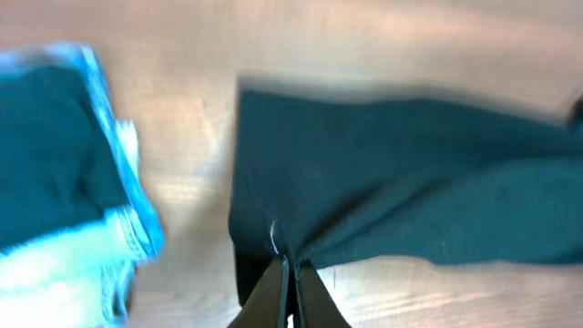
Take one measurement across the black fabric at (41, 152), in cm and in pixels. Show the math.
True size: about 17.5 cm
Endpoints: (19, 77), (64, 226)
Size in pixels = sqrt((64 - 19)^2 + (226 - 77)^2) = 156 px
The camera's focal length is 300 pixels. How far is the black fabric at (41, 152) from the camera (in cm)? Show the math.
Distance = focal length * true size / size in pixels = 300 * 17.5 / 156 = 33.7 cm
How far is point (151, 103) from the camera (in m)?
0.45
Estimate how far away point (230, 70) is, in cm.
48.2
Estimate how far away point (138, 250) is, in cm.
36.0
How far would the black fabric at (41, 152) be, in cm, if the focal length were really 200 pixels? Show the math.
Distance = focal length * true size / size in pixels = 200 * 17.5 / 156 = 22.4 cm
